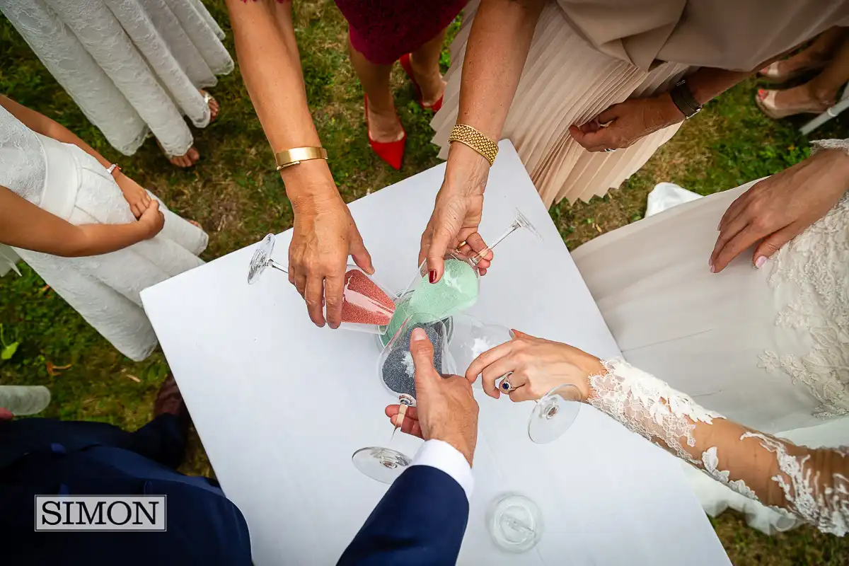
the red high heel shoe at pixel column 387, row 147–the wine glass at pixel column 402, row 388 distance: 82.5 cm.
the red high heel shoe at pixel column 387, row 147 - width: 8.9 cm.
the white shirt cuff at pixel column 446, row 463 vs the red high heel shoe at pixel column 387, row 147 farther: The red high heel shoe.
